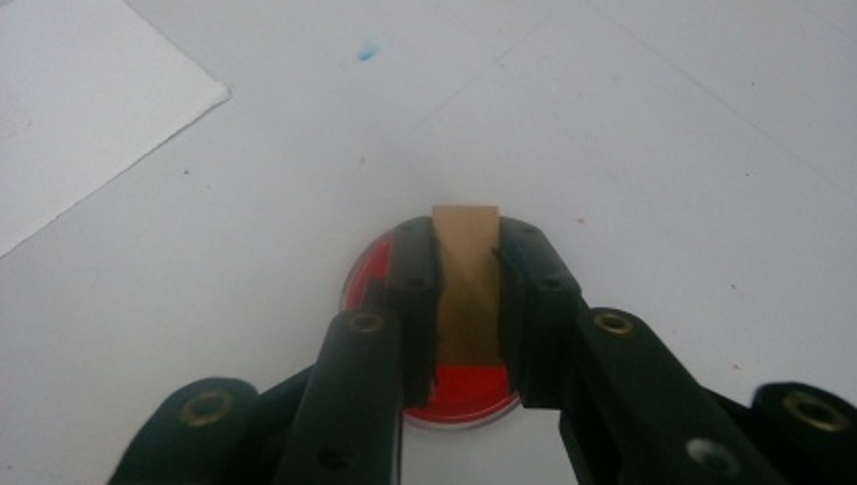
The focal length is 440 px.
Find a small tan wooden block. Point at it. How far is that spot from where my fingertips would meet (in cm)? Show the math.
Where the fingertips would meet: at (462, 267), depth ≈ 11.2 cm
Small tan wooden block: at (465, 225), depth ≈ 9.8 cm
Ahead = object depth − fingertip depth = 9.8 − 11.2 = -1.4 cm
Right of the fingertips ≈ 0.0 cm
Down from the fingertips ≈ -1.0 cm
Total distance = √(ahead² + right² + down²) = √((-1.4)² + 0.0² + (-1.0)²) = 1.7 cm
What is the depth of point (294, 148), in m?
0.194
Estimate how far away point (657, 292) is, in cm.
19.0
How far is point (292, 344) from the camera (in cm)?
16.7
